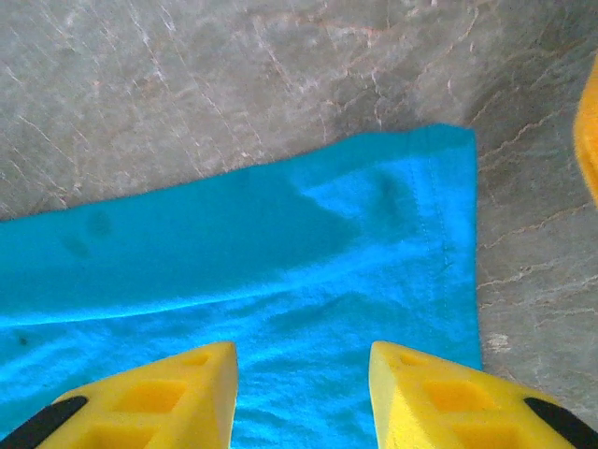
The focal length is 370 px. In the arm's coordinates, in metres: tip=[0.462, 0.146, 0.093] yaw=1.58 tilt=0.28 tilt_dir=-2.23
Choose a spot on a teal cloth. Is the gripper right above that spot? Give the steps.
Teal cloth: at (308, 257)
Spot straight below the gripper: (338, 262)
Offset right in the image ≈ -0.012 m
Offset up in the image ≈ 0.001 m
Image right, in the arm's axes = (cos(yaw), sin(yaw)) = (cos(1.58), sin(1.58)) = (-0.009, 1.000)
Image up, in the arm's axes = (-sin(yaw), cos(yaw)) = (-1.000, -0.009)
Move = offset right × image right + offset up × image up = -0.012 × (-0.009, 1.000) + 0.001 × (-1.000, -0.009) = (-0.001, -0.012) m
New position = tip + move = (0.462, 0.146) + (-0.001, -0.012) = (0.461, 0.134) m
Distance to move = √((-0.001)² + (-0.012)²) = 0.012 m
Lined up (within 0.02 m)? 0.012 < 0.02, so yes
